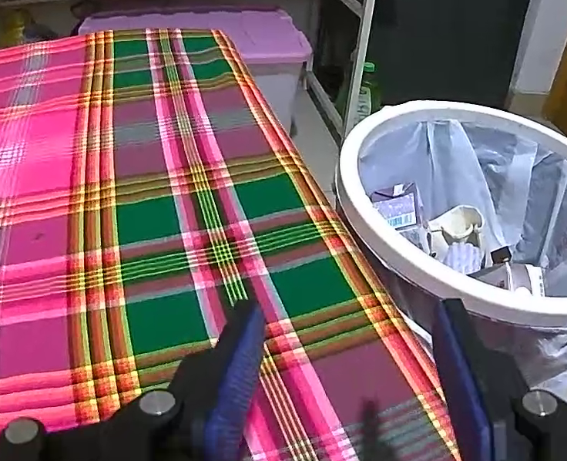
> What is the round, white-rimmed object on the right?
It is a trash bin with a liner bag inside.
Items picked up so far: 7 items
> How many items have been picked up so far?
So far, 7 items have been picked up.
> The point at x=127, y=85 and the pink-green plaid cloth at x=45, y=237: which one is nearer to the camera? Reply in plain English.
The pink-green plaid cloth at x=45, y=237 is nearer.
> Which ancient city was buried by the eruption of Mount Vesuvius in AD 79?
Pompeii
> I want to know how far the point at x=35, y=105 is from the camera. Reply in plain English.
I'd say 35.9 centimeters.
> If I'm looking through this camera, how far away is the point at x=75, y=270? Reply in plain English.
Approximately 23.7 centimeters.
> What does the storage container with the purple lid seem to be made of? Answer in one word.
Plastic
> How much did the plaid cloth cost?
Can't tell from the photo.
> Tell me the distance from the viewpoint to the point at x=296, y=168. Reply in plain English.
Roughly 31.4 centimeters from the viewpoint.
